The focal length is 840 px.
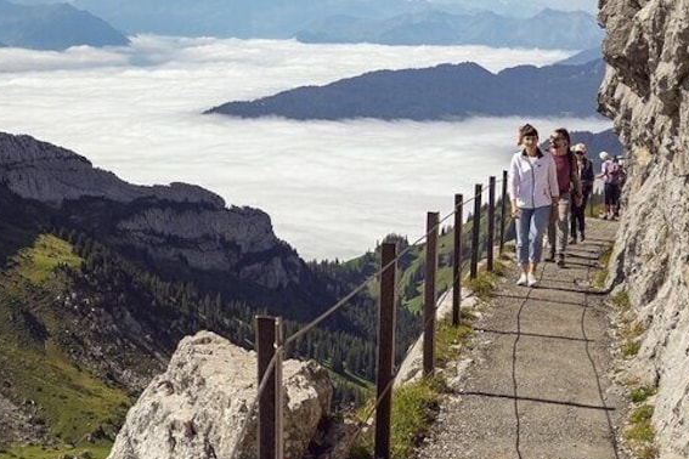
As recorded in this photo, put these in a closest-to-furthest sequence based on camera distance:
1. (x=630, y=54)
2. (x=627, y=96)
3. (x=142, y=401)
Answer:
(x=142, y=401) < (x=630, y=54) < (x=627, y=96)

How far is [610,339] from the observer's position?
2089 cm

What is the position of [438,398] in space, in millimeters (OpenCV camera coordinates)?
(1883, 3408, 17269)

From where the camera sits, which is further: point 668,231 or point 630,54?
point 630,54

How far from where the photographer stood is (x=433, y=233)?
629 inches

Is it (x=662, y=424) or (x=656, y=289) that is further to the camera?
(x=656, y=289)

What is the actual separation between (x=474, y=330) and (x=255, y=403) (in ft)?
46.8

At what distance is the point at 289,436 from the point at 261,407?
13.6 feet

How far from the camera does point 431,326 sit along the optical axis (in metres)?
17.8

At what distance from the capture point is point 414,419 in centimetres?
1592

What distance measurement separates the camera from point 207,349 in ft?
50.4

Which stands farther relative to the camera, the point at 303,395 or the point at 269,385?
the point at 303,395

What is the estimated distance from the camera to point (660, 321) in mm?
17116

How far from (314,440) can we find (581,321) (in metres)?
11.3

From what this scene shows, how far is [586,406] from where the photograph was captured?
16.7 m

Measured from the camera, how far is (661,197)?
67.3ft

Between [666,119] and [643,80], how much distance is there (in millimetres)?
4780

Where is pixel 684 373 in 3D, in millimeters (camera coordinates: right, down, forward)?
(5465, 2305, 13836)

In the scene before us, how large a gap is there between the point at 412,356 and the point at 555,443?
21.9ft

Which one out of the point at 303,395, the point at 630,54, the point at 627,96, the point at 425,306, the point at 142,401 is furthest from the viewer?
the point at 627,96

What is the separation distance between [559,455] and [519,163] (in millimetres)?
9896

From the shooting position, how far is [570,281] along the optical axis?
2708 cm

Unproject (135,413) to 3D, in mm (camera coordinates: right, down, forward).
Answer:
(-3832, 3367, 15582)
